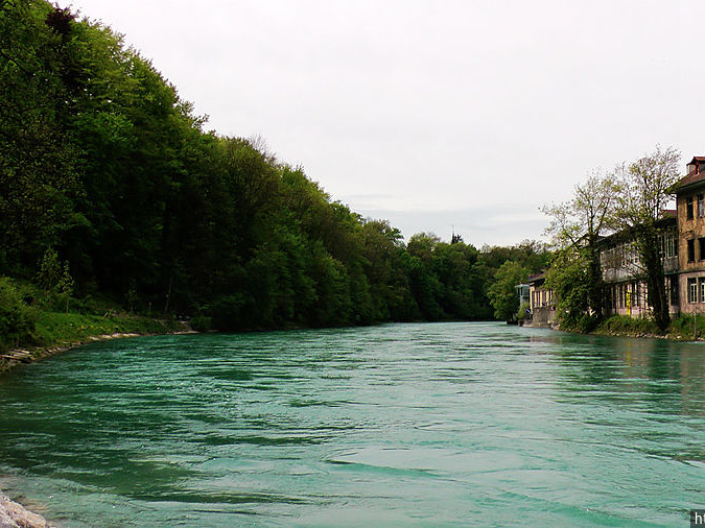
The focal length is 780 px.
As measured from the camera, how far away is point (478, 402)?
53.1ft

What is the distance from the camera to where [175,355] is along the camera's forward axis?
103ft

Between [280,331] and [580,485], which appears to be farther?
[280,331]

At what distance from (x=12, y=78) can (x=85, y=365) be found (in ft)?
51.3

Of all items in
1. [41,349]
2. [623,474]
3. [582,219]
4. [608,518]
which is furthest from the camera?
[582,219]

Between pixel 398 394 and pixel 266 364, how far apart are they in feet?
33.6

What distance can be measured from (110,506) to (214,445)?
11.3 feet

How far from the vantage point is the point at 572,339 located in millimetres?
49593

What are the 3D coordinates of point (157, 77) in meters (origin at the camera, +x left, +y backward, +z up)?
(14.20, -57.65, 13.60)

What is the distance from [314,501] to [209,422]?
5.79 metres

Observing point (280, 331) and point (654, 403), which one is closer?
point (654, 403)

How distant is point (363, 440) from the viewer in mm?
11752

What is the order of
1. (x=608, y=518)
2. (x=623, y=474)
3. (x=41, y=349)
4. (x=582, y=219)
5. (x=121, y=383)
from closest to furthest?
(x=608, y=518) < (x=623, y=474) < (x=121, y=383) < (x=41, y=349) < (x=582, y=219)

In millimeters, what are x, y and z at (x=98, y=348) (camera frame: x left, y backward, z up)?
(11251, -35283, -3739)

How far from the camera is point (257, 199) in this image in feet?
233

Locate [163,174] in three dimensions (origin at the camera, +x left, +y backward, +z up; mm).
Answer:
(13892, -58227, 6579)

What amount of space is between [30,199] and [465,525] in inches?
1045

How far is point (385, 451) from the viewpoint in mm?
10944

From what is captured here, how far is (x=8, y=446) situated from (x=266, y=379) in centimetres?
1048

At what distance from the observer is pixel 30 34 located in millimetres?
37833

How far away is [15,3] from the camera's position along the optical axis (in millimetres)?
28825

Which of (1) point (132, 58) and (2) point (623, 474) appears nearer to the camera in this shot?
(2) point (623, 474)

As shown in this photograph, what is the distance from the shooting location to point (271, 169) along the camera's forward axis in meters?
73.2
